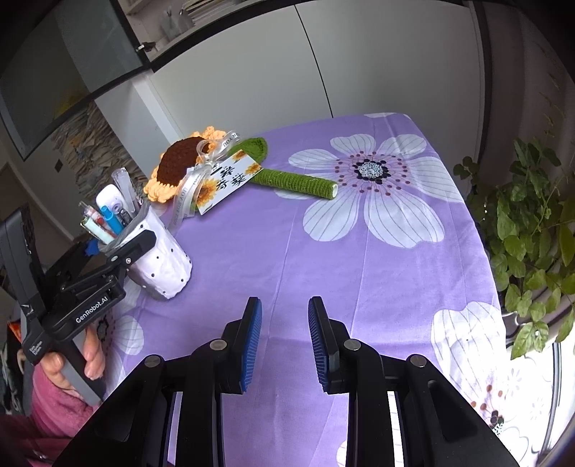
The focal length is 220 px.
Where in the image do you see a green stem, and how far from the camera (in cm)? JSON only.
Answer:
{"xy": [298, 180], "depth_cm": 26.5}

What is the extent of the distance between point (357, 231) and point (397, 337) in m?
0.113

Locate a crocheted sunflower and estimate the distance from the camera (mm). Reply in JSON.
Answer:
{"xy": [180, 165], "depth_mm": 358}

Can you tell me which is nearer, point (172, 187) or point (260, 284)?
point (260, 284)

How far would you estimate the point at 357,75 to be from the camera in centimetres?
45.7

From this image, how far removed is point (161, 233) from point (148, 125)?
66.2cm

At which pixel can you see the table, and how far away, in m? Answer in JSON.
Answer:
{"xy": [359, 269], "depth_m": 0.190}

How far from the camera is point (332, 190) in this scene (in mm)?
245

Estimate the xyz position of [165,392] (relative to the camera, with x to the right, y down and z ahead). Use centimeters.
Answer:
(-4.4, 5.4, 5.9)

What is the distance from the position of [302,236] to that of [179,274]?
0.141 metres

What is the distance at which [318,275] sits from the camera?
201 millimetres

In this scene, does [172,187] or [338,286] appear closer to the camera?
[338,286]

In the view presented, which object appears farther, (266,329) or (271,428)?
(266,329)

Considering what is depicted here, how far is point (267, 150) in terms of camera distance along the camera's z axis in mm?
371

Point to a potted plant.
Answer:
(532,230)

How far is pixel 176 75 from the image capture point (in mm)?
486

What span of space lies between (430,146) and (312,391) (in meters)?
0.350

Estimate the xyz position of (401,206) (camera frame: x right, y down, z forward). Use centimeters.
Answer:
(12.7, -4.3, 21.6)

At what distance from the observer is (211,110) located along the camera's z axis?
59.9 centimetres

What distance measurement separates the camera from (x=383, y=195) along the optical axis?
0.769 feet

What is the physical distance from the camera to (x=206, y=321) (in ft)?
0.679
